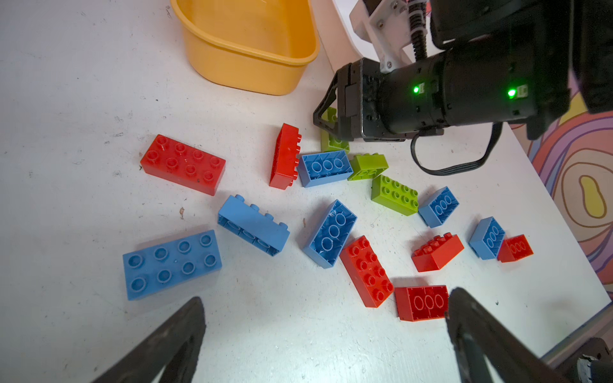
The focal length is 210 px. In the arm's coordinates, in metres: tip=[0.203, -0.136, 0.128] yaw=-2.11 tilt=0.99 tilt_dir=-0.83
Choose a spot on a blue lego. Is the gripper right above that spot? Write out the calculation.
Blue lego: pixel (326, 241)
Spot straight below the gripper: (252, 308)
Gap right in the image ≈ 0.068 m
Gap up in the image ≈ 0.058 m
Image right, in the arm's axes = (cos(yaw), sin(yaw)) = (cos(-2.11), sin(-2.11)) = (-0.513, -0.858)
Image up, in the arm's axes = (-sin(yaw), cos(yaw)) = (0.858, -0.513)
Move = gap right · image right + gap up · image up = 0.068 · (-0.513, -0.858) + 0.058 · (0.858, -0.513) = (0.015, -0.088) m
New position = tip + move = (0.203, -0.136) + (0.015, -0.088) = (0.218, -0.224) m
Length of the move = √(0.015² + (-0.088)²) = 0.089 m
Lined up (within 0.02 m)? 0.089 ≥ 0.02, so no
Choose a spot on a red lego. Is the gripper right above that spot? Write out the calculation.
Red lego: pixel (173, 161)
Spot straight below the gripper: (252, 308)
Gap right in the image ≈ -0.088 m
Gap up in the image ≈ 0.114 m
Image right, in the arm's axes = (cos(yaw), sin(yaw)) = (cos(-2.11), sin(-2.11)) = (-0.513, -0.858)
Image up, in the arm's axes = (-sin(yaw), cos(yaw)) = (0.858, -0.513)
Move = gap right · image right + gap up · image up = -0.088 · (-0.513, -0.858) + 0.114 · (0.858, -0.513) = (0.143, 0.017) m
New position = tip + move = (0.203, -0.136) + (0.143, 0.017) = (0.346, -0.119) m
Length of the move = √(0.143² + 0.017²) = 0.144 m
Lined up (within 0.02 m)? 0.144 ≥ 0.02, so no
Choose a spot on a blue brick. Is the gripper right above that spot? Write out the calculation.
Blue brick: pixel (160, 266)
Spot straight below the gripper: (252, 308)
Gap right in the image ≈ -0.077 m
Gap up in the image ≈ 0.029 m
Image right, in the arm's axes = (cos(yaw), sin(yaw)) = (cos(-2.11), sin(-2.11)) = (-0.513, -0.858)
Image up, in the arm's axes = (-sin(yaw), cos(yaw)) = (0.858, -0.513)
Move = gap right · image right + gap up · image up = -0.077 · (-0.513, -0.858) + 0.029 · (0.858, -0.513) = (0.064, 0.051) m
New position = tip + move = (0.203, -0.136) + (0.064, 0.051) = (0.267, -0.085) m
Length of the move = √(0.064² + 0.051²) = 0.082 m
Lined up (within 0.02 m)? 0.082 ≥ 0.02, so no
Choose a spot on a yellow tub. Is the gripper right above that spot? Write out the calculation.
Yellow tub: pixel (265, 26)
Spot straight below the gripper: (252, 308)
Gap right in the image ≈ -0.023 m (measured parallel to the ground, though from here the point appears right of the landing spot)
Gap up in the image ≈ 0.377 m
Image right, in the arm's axes = (cos(yaw), sin(yaw)) = (cos(-2.11), sin(-2.11)) = (-0.513, -0.858)
Image up, in the arm's axes = (-sin(yaw), cos(yaw)) = (0.858, -0.513)
Move = gap right · image right + gap up · image up = -0.023 · (-0.513, -0.858) + 0.377 · (0.858, -0.513) = (0.335, -0.174) m
New position = tip + move = (0.203, -0.136) + (0.335, -0.174) = (0.538, -0.310) m
Length of the move = √(0.335² + (-0.174)²) = 0.377 m
Lined up (within 0.02 m)? 0.377 ≥ 0.02, so no
